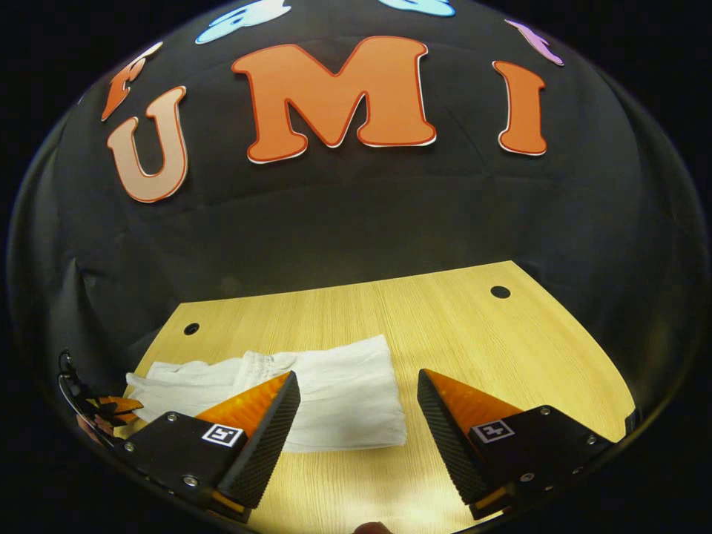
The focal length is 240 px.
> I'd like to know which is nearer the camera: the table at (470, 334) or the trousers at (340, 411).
trousers
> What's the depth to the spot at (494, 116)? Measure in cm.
34.2
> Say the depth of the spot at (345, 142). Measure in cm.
39.4
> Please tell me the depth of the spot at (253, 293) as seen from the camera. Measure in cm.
66.6
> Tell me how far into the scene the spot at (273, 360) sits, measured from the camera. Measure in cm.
39.1
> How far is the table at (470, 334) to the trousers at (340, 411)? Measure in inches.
12.6
